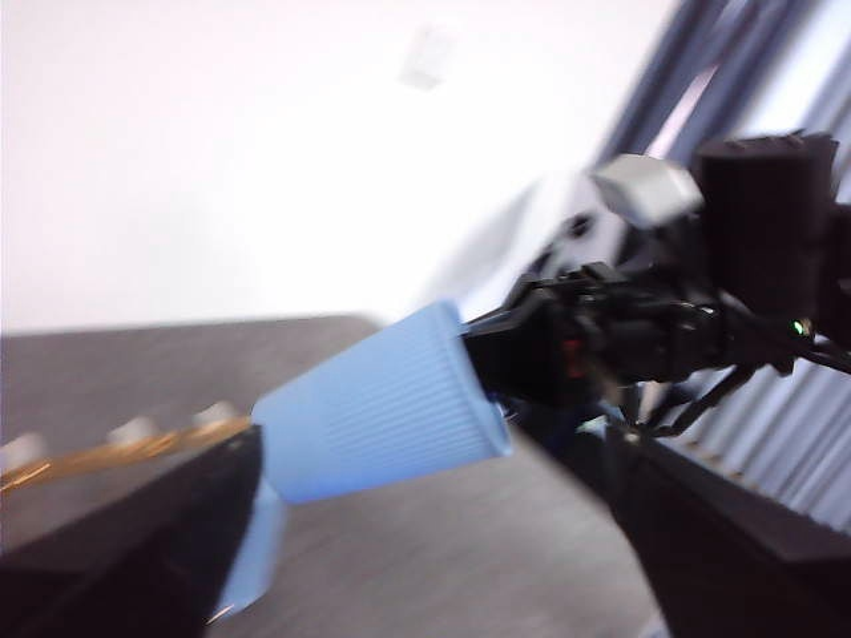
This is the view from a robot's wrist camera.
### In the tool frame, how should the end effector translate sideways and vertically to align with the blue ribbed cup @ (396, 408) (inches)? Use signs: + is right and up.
[-0.7, -2.3]

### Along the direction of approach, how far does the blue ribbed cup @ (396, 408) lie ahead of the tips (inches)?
4.7

